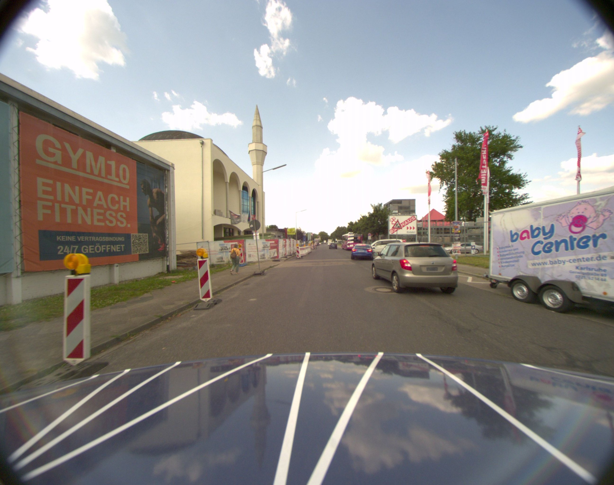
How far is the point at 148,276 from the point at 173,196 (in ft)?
19.1

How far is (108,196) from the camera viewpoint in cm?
1114

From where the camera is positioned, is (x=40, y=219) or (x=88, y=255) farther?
(x=88, y=255)

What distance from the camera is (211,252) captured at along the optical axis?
52.7 ft

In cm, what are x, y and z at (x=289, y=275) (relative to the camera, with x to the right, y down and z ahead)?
(-100, 159, 1120)

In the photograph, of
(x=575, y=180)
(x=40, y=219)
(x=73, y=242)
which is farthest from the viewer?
(x=575, y=180)

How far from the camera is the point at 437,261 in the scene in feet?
16.5

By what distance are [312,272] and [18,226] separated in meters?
11.9

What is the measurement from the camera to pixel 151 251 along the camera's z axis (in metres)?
13.9

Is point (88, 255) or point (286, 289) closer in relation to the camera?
point (286, 289)

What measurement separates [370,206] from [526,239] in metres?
43.3

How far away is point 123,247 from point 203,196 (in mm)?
10167

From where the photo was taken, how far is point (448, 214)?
44.1 metres

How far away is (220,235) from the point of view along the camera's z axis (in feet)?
89.1

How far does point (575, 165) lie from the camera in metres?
19.4

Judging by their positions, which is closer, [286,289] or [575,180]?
[286,289]

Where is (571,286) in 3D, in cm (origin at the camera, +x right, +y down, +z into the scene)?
(562, 90, 461)

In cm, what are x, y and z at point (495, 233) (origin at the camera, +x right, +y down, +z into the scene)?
(577, -34, 663)

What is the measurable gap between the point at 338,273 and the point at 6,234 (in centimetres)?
1314

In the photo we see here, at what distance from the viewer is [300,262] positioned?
18.0 m

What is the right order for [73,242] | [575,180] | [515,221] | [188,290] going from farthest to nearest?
[575,180] > [73,242] > [188,290] > [515,221]

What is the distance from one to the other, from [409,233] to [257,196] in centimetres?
2569

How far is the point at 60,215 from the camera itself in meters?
9.04
